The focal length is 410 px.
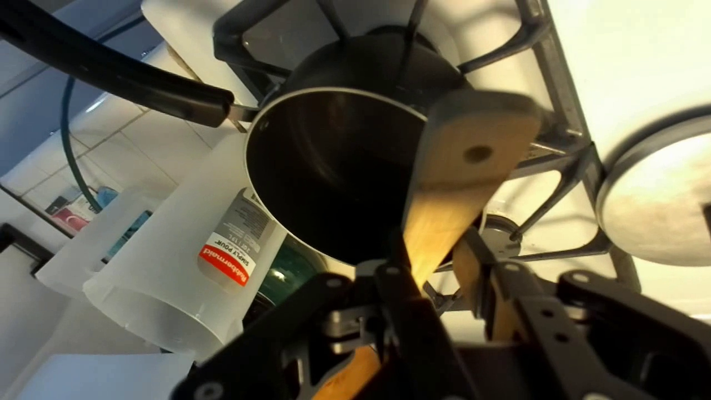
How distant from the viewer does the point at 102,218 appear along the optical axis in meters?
0.384

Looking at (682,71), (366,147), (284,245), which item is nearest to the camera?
(682,71)

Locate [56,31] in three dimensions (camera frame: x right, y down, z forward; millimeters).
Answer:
(-179, -102, 242)

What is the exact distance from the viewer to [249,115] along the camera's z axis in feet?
0.979

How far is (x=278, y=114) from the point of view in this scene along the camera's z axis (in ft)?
1.062

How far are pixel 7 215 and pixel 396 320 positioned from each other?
1.043 m

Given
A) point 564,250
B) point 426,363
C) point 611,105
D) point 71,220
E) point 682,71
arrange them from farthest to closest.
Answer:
point 71,220
point 564,250
point 611,105
point 682,71
point 426,363

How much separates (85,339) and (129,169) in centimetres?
62.6

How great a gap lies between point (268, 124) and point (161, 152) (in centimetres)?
27.4

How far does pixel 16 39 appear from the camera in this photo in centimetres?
24.5

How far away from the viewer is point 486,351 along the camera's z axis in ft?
0.307

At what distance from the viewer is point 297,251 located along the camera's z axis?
527 mm

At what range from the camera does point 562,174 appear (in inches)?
14.64

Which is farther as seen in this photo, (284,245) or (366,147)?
(284,245)

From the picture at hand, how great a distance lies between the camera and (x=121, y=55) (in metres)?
0.256

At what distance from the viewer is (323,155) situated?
0.404m

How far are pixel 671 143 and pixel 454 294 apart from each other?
0.333 metres

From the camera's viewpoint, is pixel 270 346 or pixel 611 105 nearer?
pixel 270 346

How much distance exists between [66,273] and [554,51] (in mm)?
443

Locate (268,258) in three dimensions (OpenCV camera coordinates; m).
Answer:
(-0.088, 0.054, 0.397)

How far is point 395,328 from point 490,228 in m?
0.384

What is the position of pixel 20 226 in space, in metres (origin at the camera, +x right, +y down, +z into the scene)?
(-0.712, 0.051, 0.859)

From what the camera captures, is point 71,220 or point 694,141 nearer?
point 694,141
